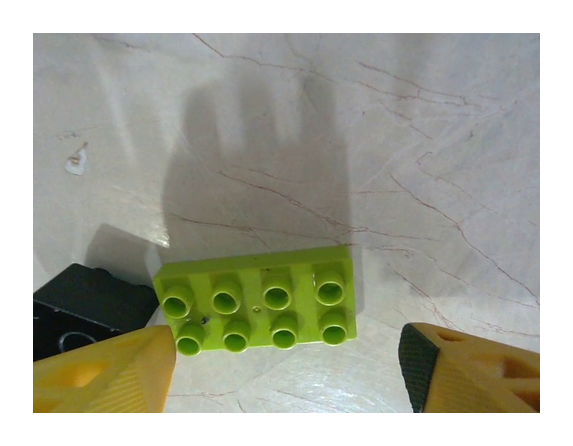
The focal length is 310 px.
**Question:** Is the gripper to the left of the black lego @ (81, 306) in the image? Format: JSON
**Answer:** {"value": false}

